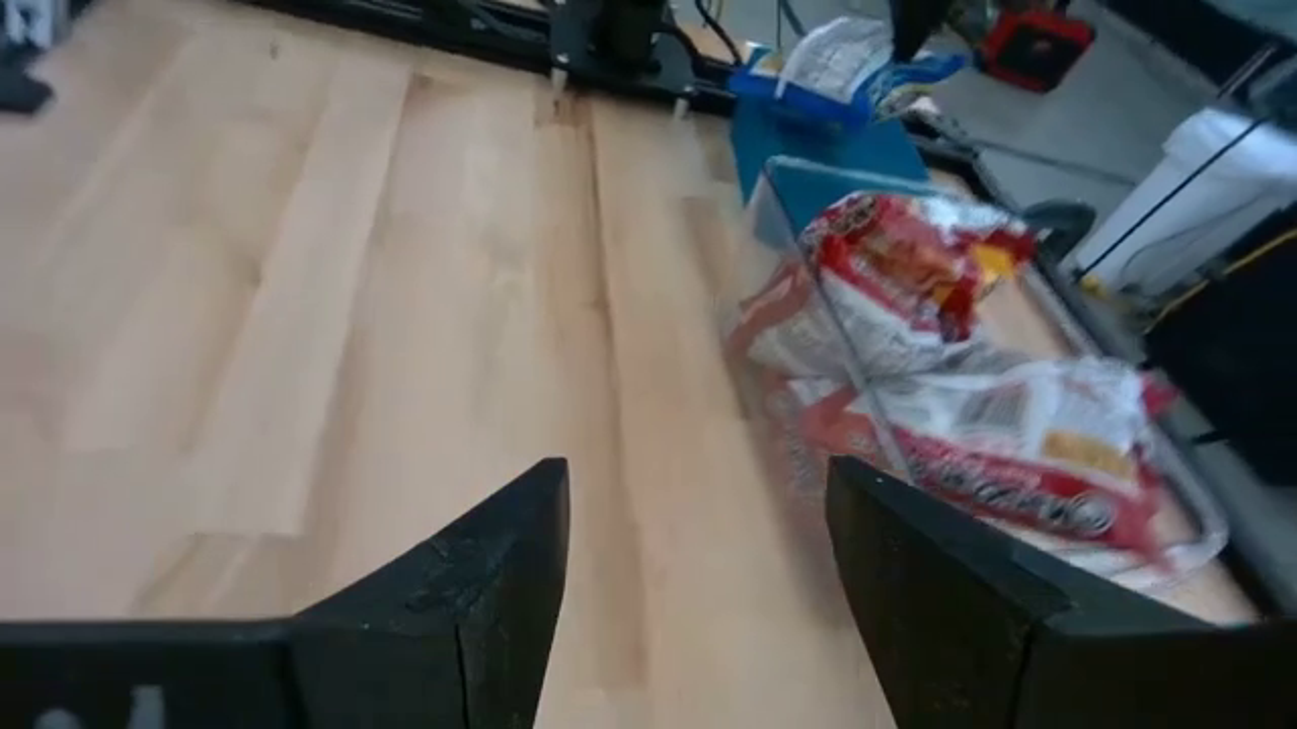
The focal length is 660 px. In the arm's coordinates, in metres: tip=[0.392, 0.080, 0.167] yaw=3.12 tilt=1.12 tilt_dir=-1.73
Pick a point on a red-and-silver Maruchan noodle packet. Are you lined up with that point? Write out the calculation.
Red-and-silver Maruchan noodle packet: at (1020, 438)
Spot straight below the gripper: below the image
Offset right in the image ≈ 0.175 m
Offset up in the image ≈ 0.103 m
Image right, in the arm's axes = (cos(yaw), sin(yaw)) = (cos(3.12), sin(3.12)) = (-1.000, 0.022)
Image up, in the arm's axes = (-sin(yaw), cos(yaw)) = (-0.022, -1.000)
Move = offset right · image right + offset up · image up = 0.175 · (-1.000, 0.022) + 0.103 · (-0.022, -1.000) = (-0.177, -0.099) m
Target = tip + move = (0.392, 0.080) + (-0.177, -0.099) = (0.215, -0.019) m
Distance to move = √((-0.177)² + (-0.099)²) = 0.203 m
Lined up (within 0.02 m)? 0.203 ≥ 0.02, so no
